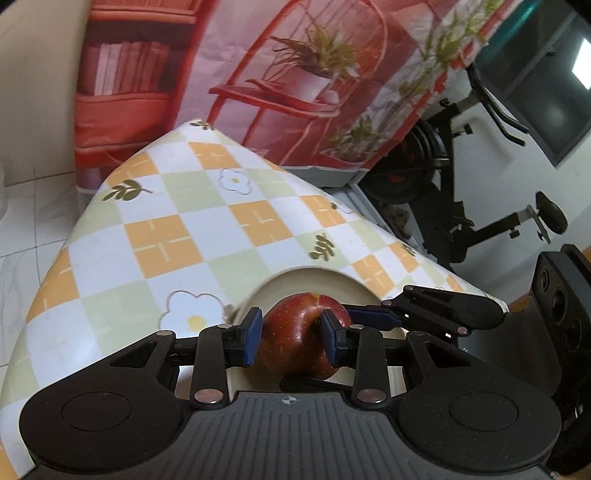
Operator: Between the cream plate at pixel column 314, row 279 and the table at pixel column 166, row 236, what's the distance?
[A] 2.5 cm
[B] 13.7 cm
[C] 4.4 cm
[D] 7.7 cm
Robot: B
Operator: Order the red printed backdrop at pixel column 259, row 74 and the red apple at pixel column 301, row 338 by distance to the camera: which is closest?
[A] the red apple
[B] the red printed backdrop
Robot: A
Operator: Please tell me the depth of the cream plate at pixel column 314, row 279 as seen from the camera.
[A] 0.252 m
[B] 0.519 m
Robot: A
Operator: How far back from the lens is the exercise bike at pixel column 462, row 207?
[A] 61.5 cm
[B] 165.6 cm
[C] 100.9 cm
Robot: C
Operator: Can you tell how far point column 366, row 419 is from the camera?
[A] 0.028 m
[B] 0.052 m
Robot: B
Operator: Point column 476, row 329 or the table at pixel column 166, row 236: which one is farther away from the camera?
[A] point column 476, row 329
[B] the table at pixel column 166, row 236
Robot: B
